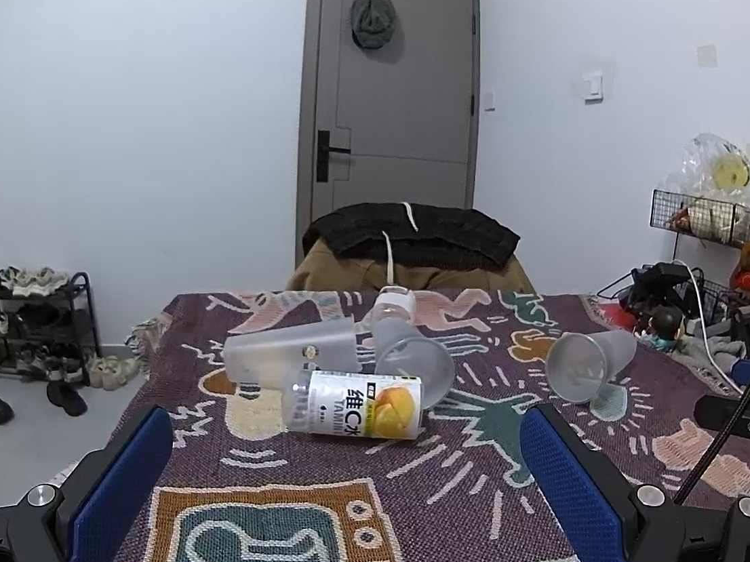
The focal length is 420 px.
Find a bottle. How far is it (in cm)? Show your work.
Pixel: (333, 404)
Edges: (282, 399), (421, 410)
Size in pixels = √((421 - 282)² + (410 - 399)²) = 139 px
Real size ≈ 12.8 cm
Distance = focal length · real size / size in pixels = 420 · 12.8 / 139 = 38.7 cm
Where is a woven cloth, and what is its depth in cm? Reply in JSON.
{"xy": [281, 560], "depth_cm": 24.2}
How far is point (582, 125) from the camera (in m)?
1.219
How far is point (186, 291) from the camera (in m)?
1.906
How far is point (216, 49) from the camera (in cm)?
160.6
